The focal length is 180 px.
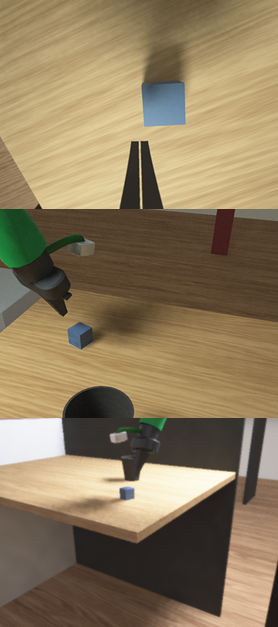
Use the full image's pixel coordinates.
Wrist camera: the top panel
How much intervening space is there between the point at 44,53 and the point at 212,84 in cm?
17.1

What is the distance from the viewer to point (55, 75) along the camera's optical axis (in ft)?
0.603

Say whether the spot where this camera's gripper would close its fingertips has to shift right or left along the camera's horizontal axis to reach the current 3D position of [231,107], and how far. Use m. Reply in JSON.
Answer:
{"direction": "right", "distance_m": 0.093}

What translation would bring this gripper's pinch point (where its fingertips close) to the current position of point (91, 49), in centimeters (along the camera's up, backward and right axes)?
(8.2, -6.0, -4.7)

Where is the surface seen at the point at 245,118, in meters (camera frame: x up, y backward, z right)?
(-0.015, -0.183, 0.109)

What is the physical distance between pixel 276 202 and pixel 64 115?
252 mm

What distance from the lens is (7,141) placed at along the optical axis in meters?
0.201

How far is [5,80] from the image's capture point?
187 mm

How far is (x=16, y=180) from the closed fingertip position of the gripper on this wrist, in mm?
1398

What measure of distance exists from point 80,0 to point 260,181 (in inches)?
10.32

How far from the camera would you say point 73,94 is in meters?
0.187

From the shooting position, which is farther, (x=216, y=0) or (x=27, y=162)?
(x=27, y=162)

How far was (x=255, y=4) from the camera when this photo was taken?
6.41 inches

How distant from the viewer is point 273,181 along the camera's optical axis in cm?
19.4

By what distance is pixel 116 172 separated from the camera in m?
0.201

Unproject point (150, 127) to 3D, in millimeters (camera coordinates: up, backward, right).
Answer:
(-24, -190, 12)

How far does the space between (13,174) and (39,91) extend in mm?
1287

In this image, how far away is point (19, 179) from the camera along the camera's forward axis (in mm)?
1166

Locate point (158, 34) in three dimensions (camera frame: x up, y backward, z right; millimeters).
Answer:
(67, -172, 19)

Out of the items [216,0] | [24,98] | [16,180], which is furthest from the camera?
[16,180]

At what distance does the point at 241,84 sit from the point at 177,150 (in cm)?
9.3

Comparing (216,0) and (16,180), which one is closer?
(216,0)

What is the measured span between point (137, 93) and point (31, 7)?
0.131 metres

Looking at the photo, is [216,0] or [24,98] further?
[24,98]

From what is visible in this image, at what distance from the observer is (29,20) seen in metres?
0.175

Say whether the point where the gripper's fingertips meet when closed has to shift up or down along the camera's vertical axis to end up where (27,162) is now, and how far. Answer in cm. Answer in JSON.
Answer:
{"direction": "down", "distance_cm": 3.9}

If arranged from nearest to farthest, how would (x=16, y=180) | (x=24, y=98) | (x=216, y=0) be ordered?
1. (x=216, y=0)
2. (x=24, y=98)
3. (x=16, y=180)
